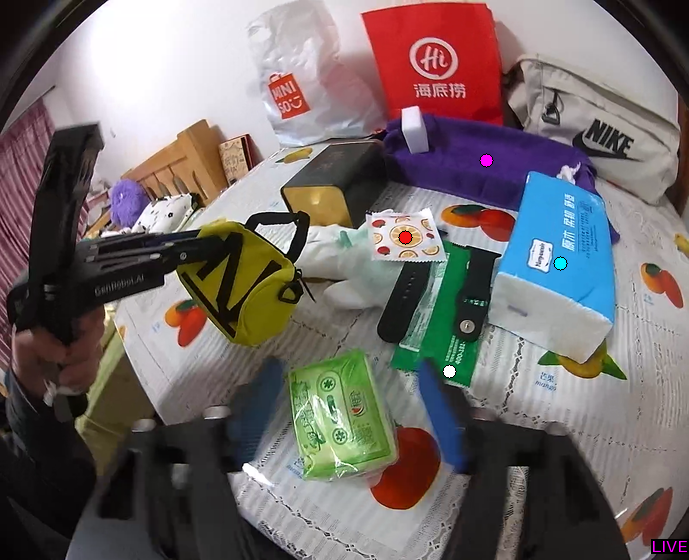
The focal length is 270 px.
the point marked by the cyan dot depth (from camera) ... 126mm
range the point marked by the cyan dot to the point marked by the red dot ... 131mm
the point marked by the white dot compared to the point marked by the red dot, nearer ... the point marked by the white dot
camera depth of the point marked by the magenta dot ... 324mm
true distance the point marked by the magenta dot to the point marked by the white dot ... 331mm
